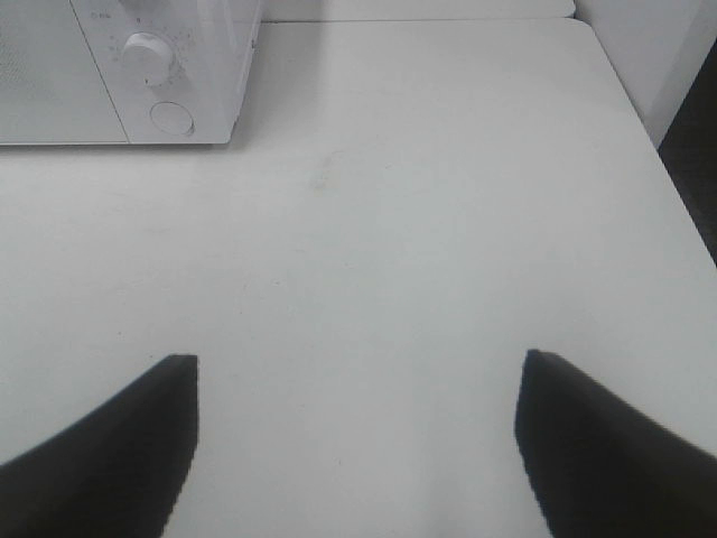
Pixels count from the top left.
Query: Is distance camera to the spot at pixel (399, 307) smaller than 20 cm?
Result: No
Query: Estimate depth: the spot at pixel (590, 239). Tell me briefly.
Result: Approximately 46.1 cm.
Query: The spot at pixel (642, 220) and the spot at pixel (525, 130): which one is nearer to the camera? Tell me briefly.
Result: It looks like the spot at pixel (642, 220) is nearer.
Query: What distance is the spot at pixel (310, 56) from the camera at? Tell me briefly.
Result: Depth: 63.4 cm.
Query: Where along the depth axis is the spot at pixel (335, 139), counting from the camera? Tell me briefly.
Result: The depth is 54.3 cm.
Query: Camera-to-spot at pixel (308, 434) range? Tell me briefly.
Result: Its depth is about 35.8 cm.
